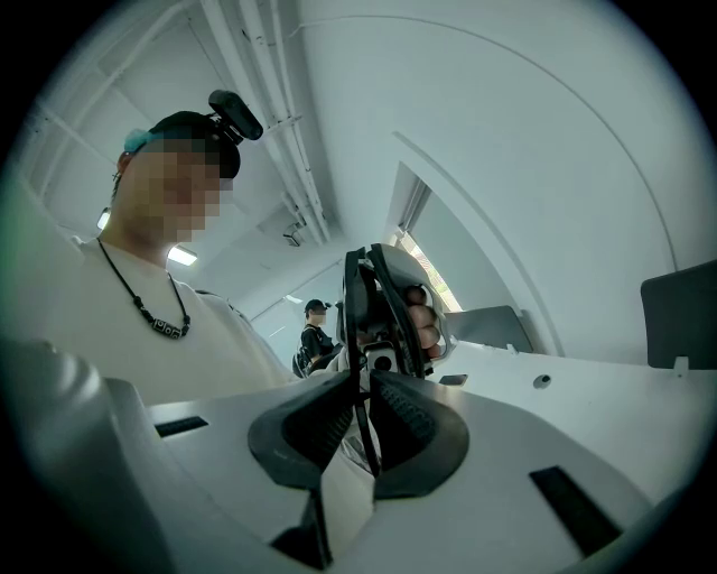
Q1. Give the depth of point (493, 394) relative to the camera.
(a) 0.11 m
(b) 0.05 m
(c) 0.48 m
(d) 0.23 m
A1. (c)

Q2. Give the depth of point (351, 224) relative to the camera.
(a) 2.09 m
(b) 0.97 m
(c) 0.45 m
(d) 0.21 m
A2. (a)

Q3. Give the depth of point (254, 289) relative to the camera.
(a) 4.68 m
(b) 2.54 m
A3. (b)

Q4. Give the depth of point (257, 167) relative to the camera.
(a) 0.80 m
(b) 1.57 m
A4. (b)

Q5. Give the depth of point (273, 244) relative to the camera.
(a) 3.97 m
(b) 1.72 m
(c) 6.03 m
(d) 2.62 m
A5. (d)

